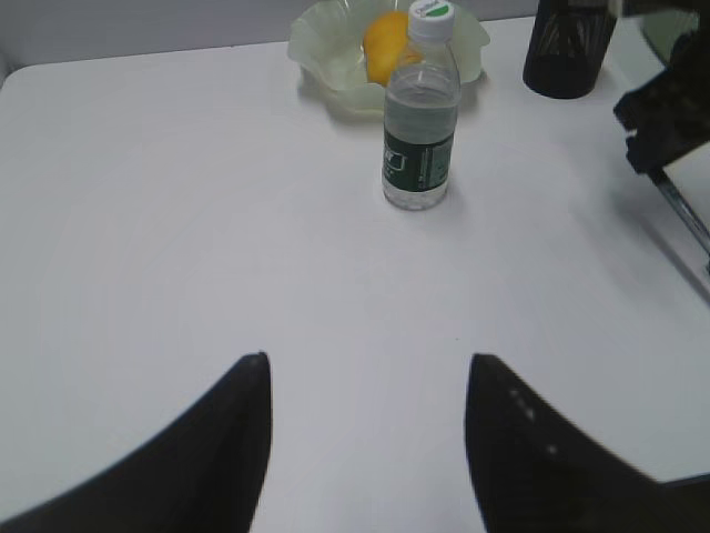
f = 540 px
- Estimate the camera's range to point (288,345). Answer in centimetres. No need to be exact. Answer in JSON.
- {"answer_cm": 39}
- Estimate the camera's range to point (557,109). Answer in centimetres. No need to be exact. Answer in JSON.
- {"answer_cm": 58}
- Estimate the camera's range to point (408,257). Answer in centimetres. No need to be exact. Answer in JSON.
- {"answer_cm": 45}
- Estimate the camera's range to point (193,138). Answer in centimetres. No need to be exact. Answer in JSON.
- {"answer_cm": 55}
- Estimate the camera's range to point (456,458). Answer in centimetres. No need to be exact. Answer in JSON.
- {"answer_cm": 34}
